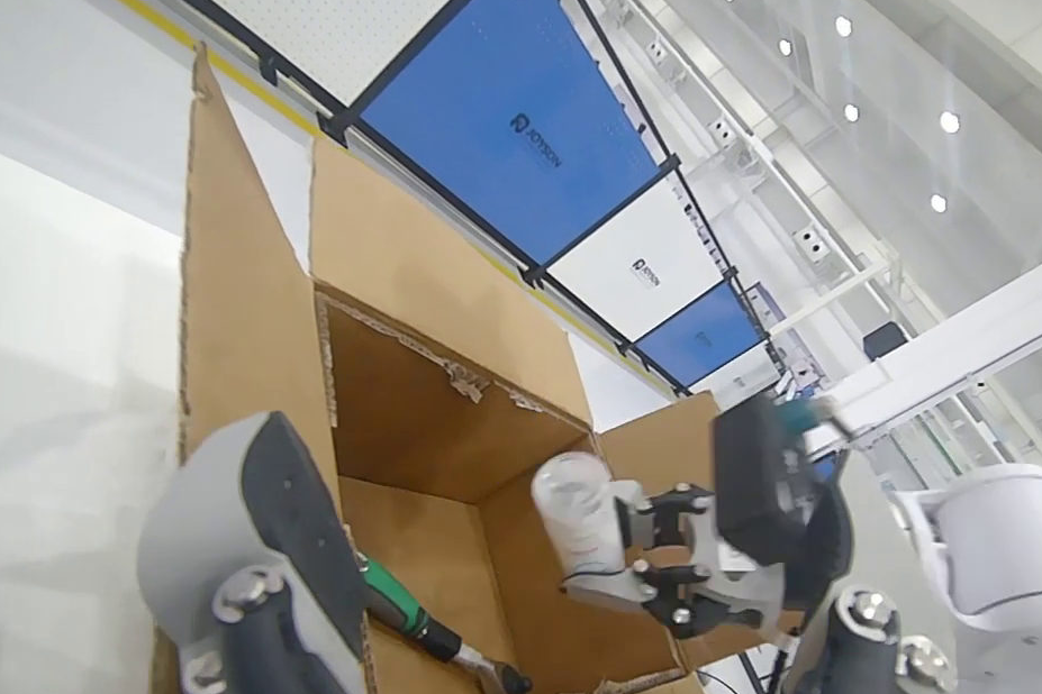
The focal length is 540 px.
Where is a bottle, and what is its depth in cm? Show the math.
Position in the image: (595, 549)
Edges: (544, 521), (615, 508)
Size in the image = √((615 - 544)² + (521 - 508)²) = 72 px
Real size ≈ 4.5 cm
Depth = focal length × real size / size in the image = 540 × 4.5 / 72 = 33.8 cm
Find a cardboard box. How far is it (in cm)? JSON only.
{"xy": [425, 384], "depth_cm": 38.1}
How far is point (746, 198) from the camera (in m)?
6.43
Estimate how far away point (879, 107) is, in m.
5.91
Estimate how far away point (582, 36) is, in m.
2.46
